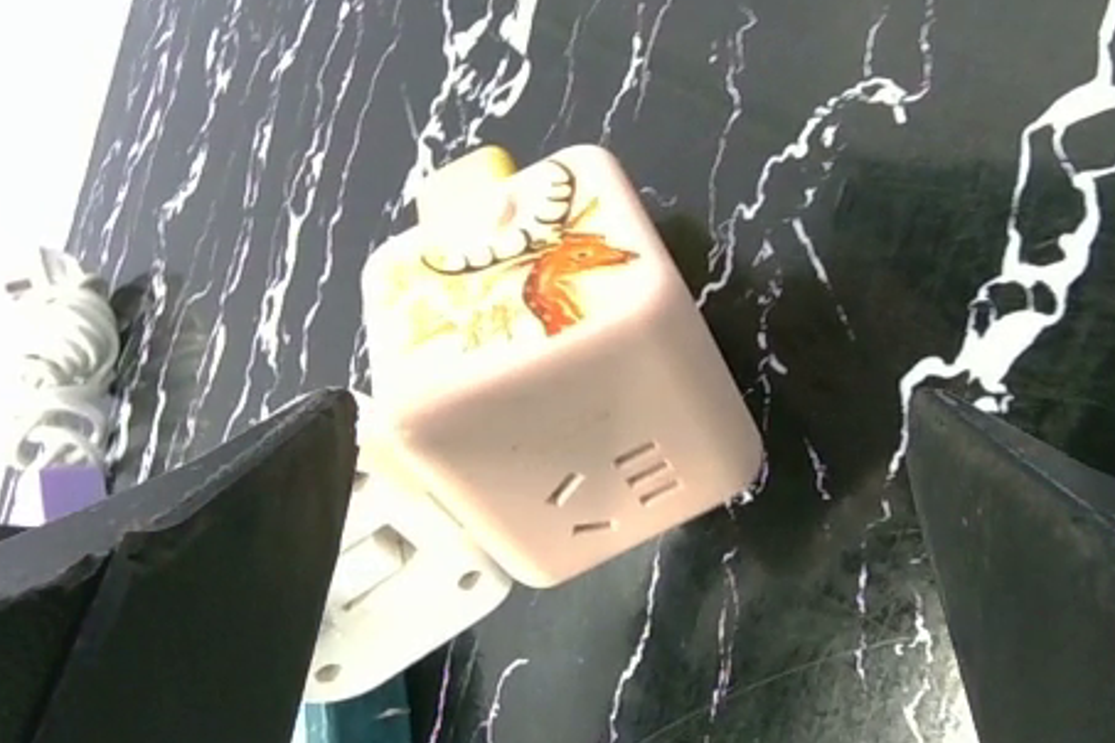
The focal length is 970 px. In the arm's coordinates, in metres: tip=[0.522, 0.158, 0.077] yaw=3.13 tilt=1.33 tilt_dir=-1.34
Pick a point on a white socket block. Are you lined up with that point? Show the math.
White socket block: pixel (557, 397)
Where the gripper would land if lowered straight down: (854, 460)
Gap right in the image ≈ -0.014 m
Gap up in the image ≈ 0.005 m
Image right, in the arm's axes = (cos(yaw), sin(yaw)) = (cos(3.13), sin(3.13)) = (-1.000, 0.012)
Image up, in the arm's axes = (-sin(yaw), cos(yaw)) = (-0.012, -1.000)
Move = gap right · image right + gap up · image up = -0.014 · (-1.000, 0.012) + 0.005 · (-0.012, -1.000) = (0.014, -0.005) m
Target = tip + move = (0.522, 0.158) + (0.014, -0.005) = (0.536, 0.153) m
Length of the move = √(0.014² + (-0.005)²) = 0.015 m
Lined up (within 0.02 m)? 0.015 < 0.02, so yes
